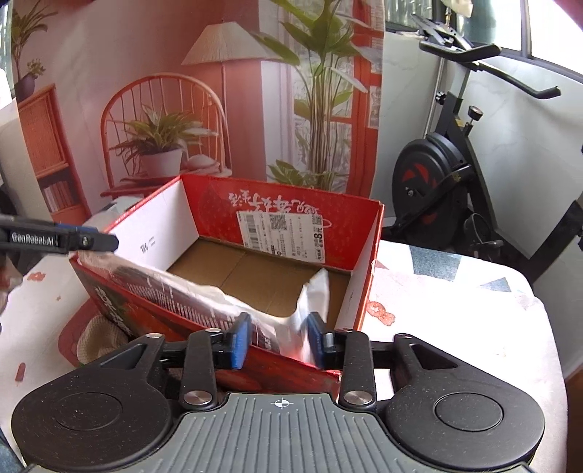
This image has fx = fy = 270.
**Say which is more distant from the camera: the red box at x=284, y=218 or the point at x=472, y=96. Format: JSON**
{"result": "point at x=472, y=96"}

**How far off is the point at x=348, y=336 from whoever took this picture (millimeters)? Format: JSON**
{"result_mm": 94}

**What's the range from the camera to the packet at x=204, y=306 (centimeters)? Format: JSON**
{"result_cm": 16.0}

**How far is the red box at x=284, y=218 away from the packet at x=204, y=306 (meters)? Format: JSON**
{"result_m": 0.234}

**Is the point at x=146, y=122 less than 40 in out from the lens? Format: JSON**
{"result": true}

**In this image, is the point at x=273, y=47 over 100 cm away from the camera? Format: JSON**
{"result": false}

